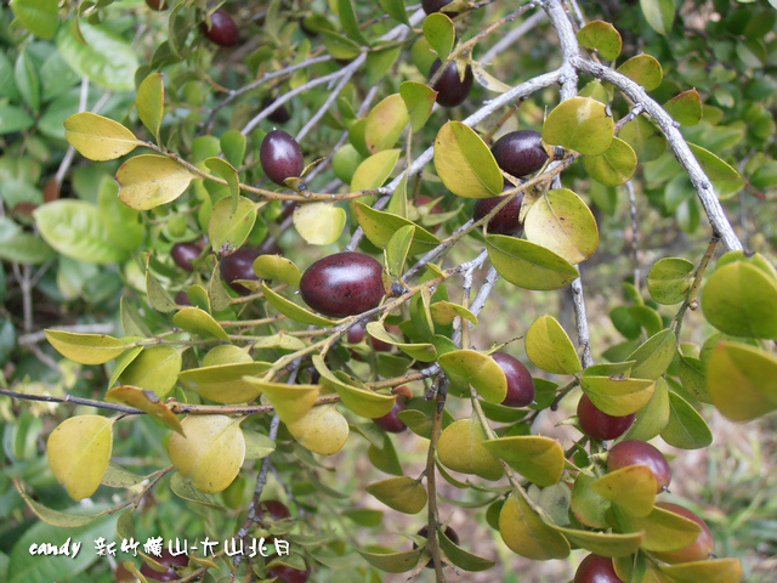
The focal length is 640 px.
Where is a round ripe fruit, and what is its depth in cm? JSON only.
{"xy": [342, 284], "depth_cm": 13.7}
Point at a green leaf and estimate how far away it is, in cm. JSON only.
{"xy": [78, 231], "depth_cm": 23.9}
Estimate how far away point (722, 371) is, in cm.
10.2
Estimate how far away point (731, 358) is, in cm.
10.1
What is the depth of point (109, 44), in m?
0.248
